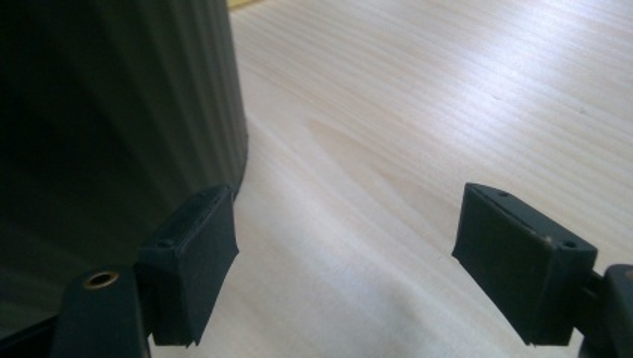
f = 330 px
Which of the surface at (x=130, y=103) or the surface at (x=203, y=51) is the shorter distance from the camera?
surface at (x=130, y=103)
Depth of the surface at (x=560, y=108) from the viewer? In cm, please. Round it. Just the number.
20
Which has the lower depth value, the surface at (x=527, y=272) or the surface at (x=196, y=161)?
surface at (x=527, y=272)
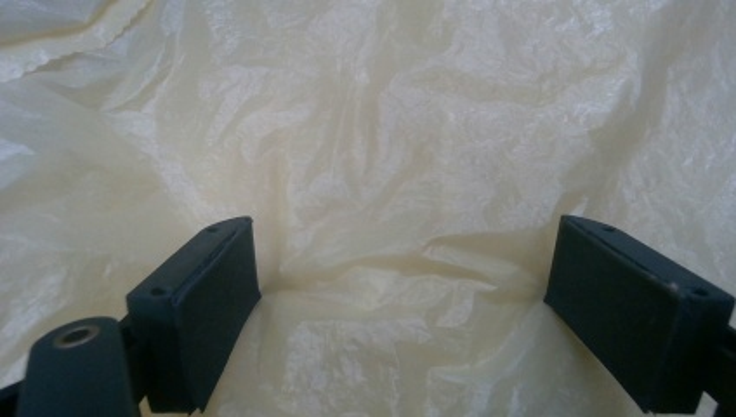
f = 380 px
Depth of the surface at (x=292, y=212) from the viewer? In cm, please. Round it. Just the number.
11
Which has the lower depth value, the surface at (x=70, y=40) or the surface at (x=216, y=197)?
surface at (x=216, y=197)
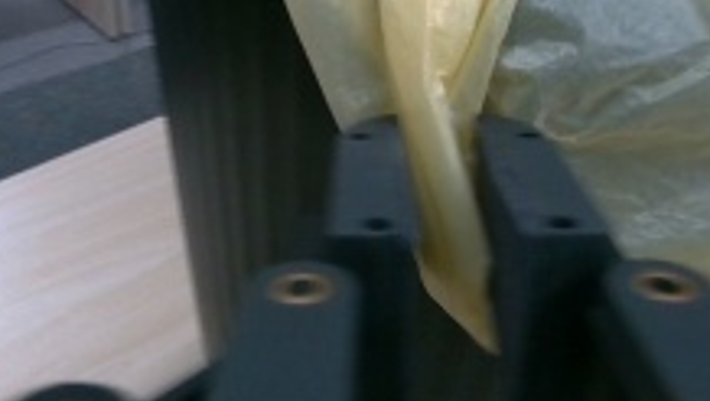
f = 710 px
Depth of the surface at (x=555, y=265) from the viewer? In cm, please. Round it. Just the number.
8
Which has the lower depth value, the surface at (x=594, y=151) or the surface at (x=223, y=105)?
surface at (x=594, y=151)
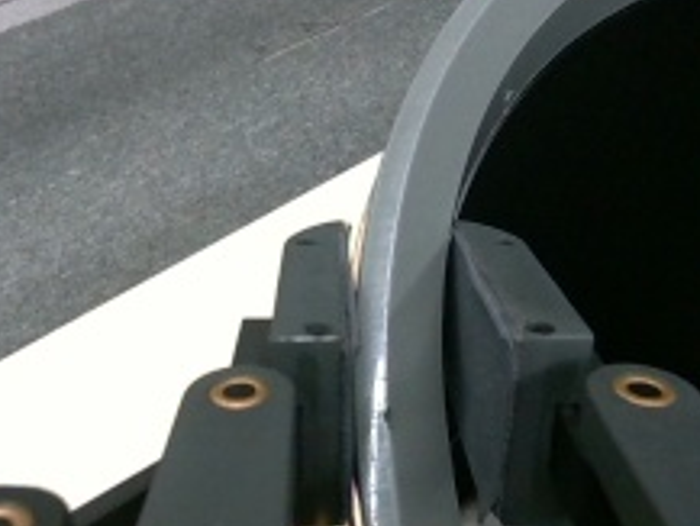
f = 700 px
Depth of the surface at (x=79, y=395) from the viewer? In cm, please. Round it. Just the number.
37
Which has the lower depth value, the surface at (x=256, y=382) or the surface at (x=269, y=98)?
surface at (x=256, y=382)
